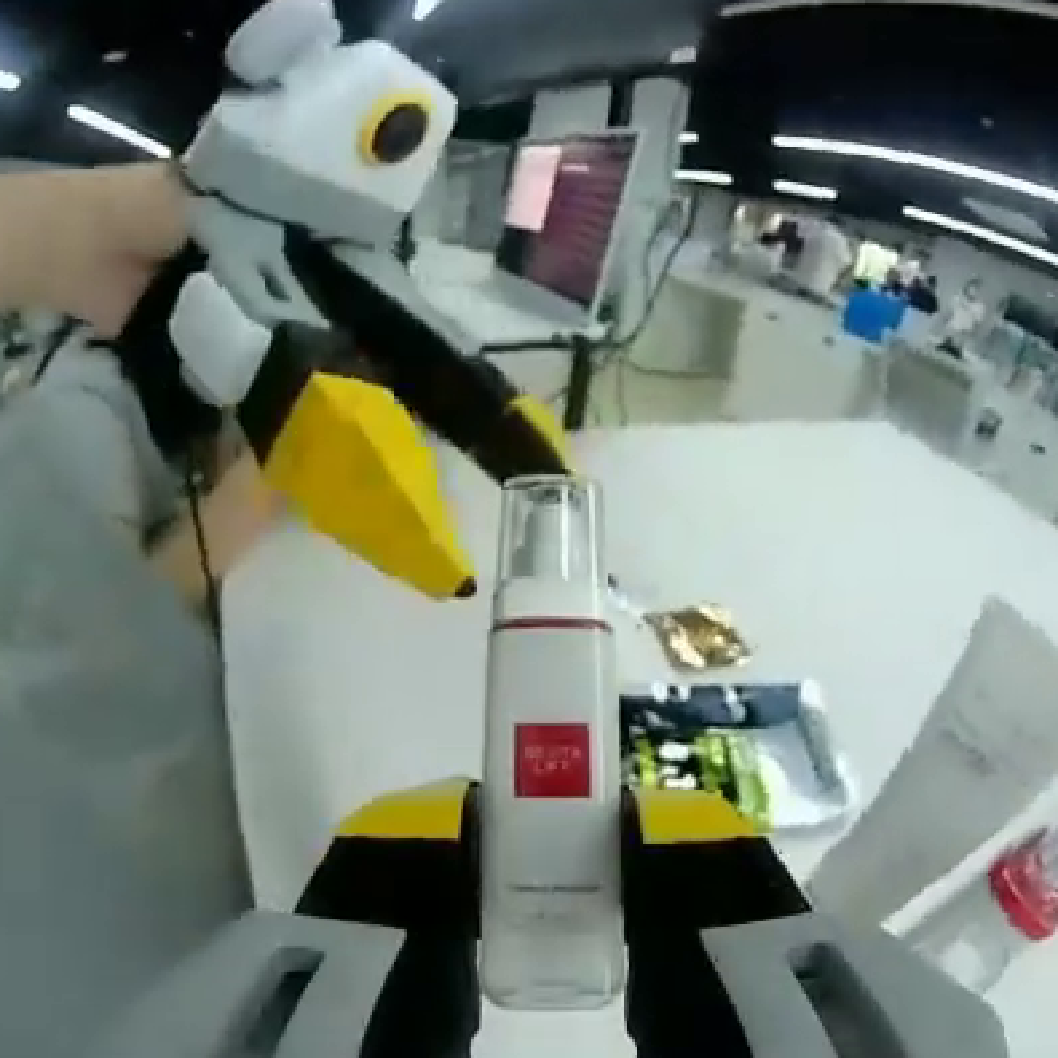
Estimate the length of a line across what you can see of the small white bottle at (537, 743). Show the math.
True size ≈ 2.6 cm
Edge pixels: (486, 743), (617, 743)
Apparent size = 617 − 486 = 131 px
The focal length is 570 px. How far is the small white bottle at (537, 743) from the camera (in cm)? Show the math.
Distance = focal length × true size / apparent size = 570 × 2.6 / 131 = 11.3 cm
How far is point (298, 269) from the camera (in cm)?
15.8
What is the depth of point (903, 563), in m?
0.534
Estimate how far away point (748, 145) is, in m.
4.234
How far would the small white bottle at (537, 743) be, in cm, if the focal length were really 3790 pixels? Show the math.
Distance = focal length × true size / apparent size = 3790 × 2.6 / 131 = 75.2 cm
